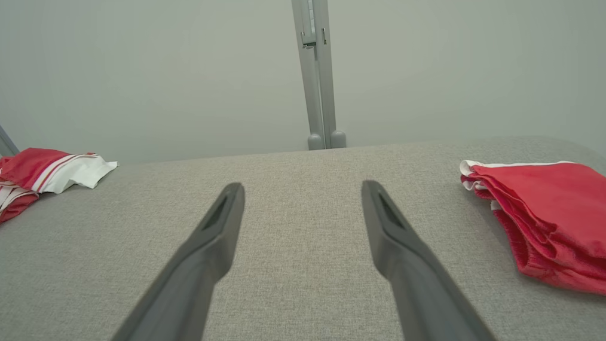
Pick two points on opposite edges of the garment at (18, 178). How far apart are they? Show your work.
Physical size ≈ 8.0 cm
Endpoints: (9, 157), (30, 204)
Apparent size = sqrt((30 - 9)^2 + (204 - 157)^2) = 51 px
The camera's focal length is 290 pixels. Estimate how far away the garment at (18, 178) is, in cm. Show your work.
Distance from the camera = focal length * physical size / apparent size = 290 * 8.0 / 51 = 45.5 cm
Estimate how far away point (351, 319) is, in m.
0.238
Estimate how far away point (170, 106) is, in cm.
75.5
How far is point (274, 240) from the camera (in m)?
0.313
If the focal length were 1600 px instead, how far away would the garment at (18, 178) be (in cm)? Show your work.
Distance from the camera = focal length * physical size / apparent size = 1600 * 8.0 / 51 = 251.0 cm
